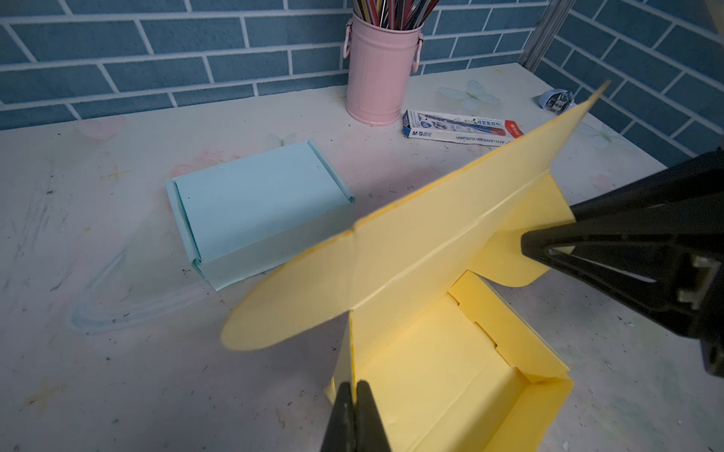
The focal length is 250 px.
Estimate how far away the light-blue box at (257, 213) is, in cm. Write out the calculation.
True span ≈ 15.6 cm
Edge pixels: (182, 238), (345, 184)
Apparent span = √((345 - 182)² + (238 - 184)²) = 172 px
Distance = focal length × true span / apparent span = 250 × 15.6 / 172 = 22.7 cm
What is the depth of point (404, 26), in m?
0.31
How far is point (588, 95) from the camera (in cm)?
56.2
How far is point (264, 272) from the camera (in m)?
0.25
